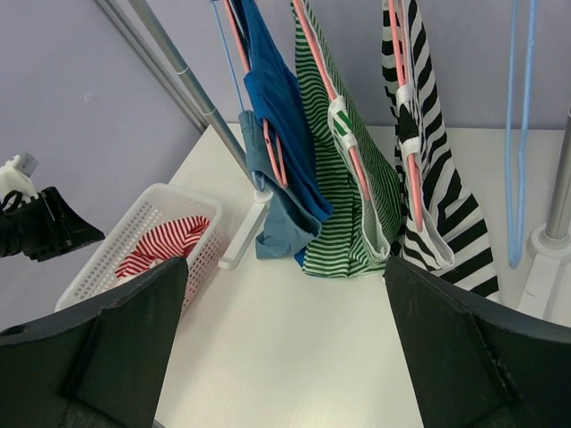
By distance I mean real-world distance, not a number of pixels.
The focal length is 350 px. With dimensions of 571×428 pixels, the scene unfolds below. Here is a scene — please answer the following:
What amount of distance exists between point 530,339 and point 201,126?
3.617ft

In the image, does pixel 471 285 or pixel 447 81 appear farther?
pixel 447 81

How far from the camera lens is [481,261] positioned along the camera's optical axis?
0.511 m

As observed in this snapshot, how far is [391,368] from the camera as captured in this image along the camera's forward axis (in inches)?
19.39

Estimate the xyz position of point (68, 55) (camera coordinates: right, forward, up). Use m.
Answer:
(-0.474, 0.767, 0.346)

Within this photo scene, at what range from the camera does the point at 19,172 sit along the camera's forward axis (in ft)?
1.543

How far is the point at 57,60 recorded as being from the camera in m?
0.753

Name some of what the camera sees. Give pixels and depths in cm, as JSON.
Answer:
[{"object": "hanging tops", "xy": [344, 205], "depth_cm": 62.3}]

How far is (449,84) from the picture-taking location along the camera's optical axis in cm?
61.8

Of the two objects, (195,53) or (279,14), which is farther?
(195,53)

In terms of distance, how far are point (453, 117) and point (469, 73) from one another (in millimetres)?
103

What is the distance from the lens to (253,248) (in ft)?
2.365

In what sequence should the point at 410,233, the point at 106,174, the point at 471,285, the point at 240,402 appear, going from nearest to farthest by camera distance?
the point at 410,233
the point at 471,285
the point at 240,402
the point at 106,174

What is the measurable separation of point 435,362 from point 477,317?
26mm

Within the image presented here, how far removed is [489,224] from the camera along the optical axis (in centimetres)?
55.1

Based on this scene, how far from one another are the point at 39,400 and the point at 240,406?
556 millimetres

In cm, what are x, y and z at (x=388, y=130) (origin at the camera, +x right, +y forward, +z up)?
(22.3, 75.6, 18.0)

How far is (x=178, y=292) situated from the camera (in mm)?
139
